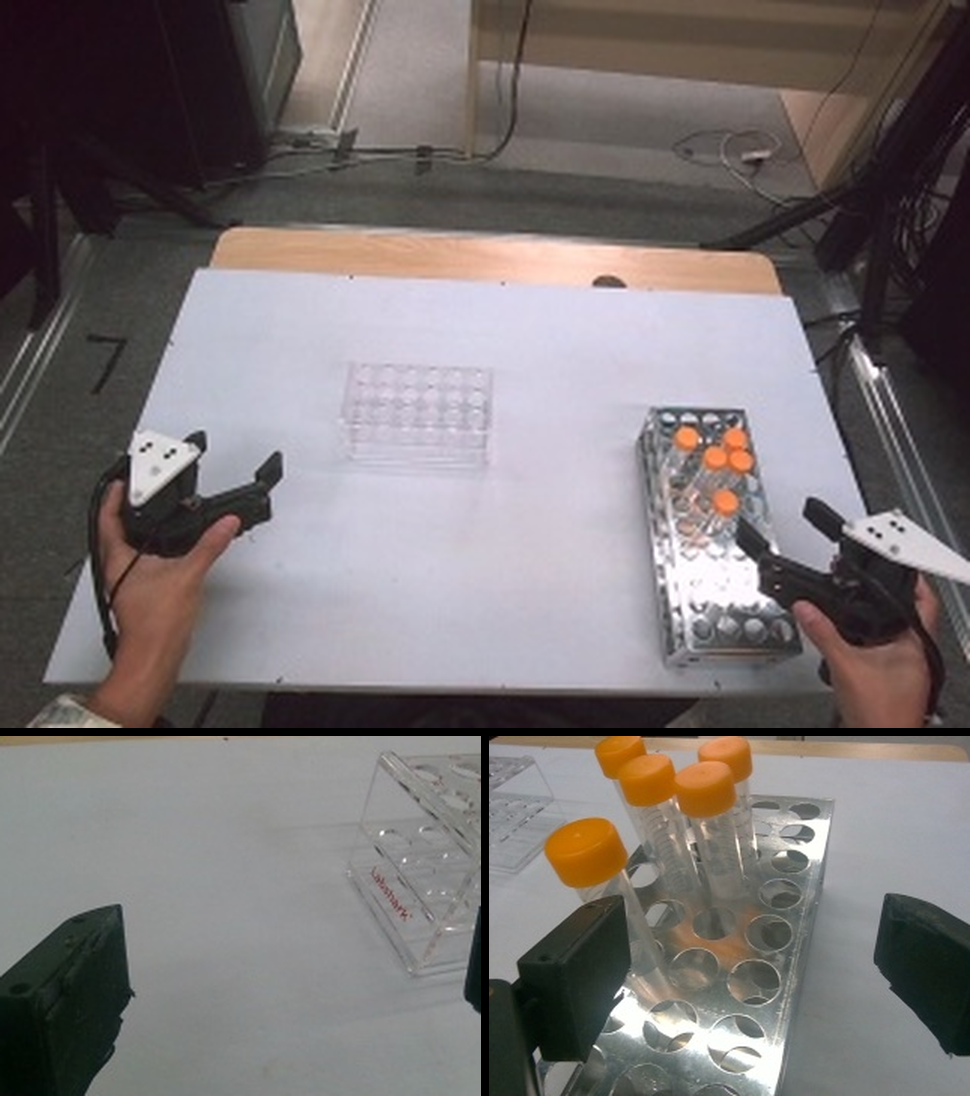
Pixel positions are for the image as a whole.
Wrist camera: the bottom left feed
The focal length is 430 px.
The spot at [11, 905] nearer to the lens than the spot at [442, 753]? Yes.
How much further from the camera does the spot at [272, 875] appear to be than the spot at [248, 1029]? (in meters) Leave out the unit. 0.071
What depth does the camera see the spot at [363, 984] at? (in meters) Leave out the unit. 0.197
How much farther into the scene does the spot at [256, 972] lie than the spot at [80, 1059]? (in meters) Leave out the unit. 0.123
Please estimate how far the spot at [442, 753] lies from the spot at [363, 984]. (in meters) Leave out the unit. 0.286
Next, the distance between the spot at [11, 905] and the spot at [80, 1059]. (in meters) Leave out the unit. 0.173
